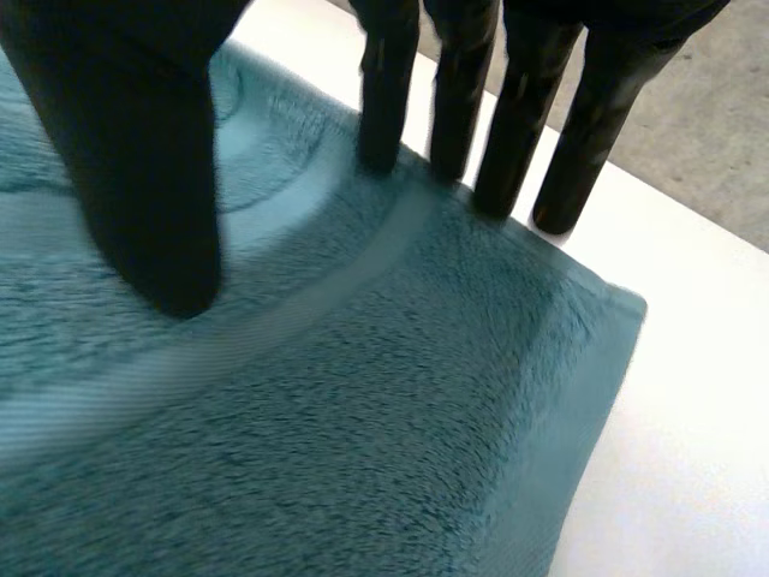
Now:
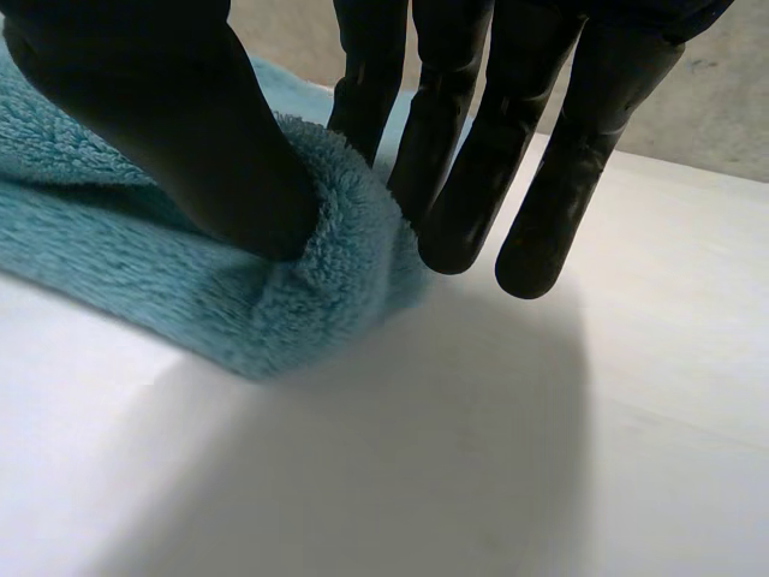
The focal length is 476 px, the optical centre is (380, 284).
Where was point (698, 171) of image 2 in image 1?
[632, 180]
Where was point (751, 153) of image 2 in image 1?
[698, 177]
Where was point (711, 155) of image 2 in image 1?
[655, 167]
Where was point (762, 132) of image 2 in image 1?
[716, 156]
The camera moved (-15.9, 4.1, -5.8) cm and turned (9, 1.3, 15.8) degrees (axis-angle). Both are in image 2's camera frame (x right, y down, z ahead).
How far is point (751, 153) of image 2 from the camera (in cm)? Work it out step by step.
Match in image 1: (698, 177)
Lens distortion: small
Corrected for the turn = (698, 177) rotated by (-9, -1.3, -15.8) degrees = (643, 177)
Disparity in x = 643 − 751 = -108 px
Pixels from centre = 643 − 380 = 263 px
Depth = (focal length × move right − pixels from centre × move ahead) ÷ disparity = (476 × (-15.9) − 263 × (-5.8)) ÷ (-108) = (-7568.4 − (-1525.4)) ÷ (-108) = -6043 ÷ (-108) = 56.0 cm
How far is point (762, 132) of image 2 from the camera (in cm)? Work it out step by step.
Match in image 1: (716, 156)
Lens distortion: small
Corrected for the turn = (716, 156) rotated by (-9, -1.3, -15.8) degrees = (652, 155)
Disparity in x = 652 − 762 = -110 px
Pixels from centre = 652 − 380 = 272 px
Depth = (focal length × move right − pixels from centre × move ahead) ÷ disparity = (476 × (-15.9) − 272 × (-5.8)) ÷ (-110) = (-7568.4 − (-1577.6)) ÷ (-110) = -5990.8 ÷ (-110) = 54.5 cm
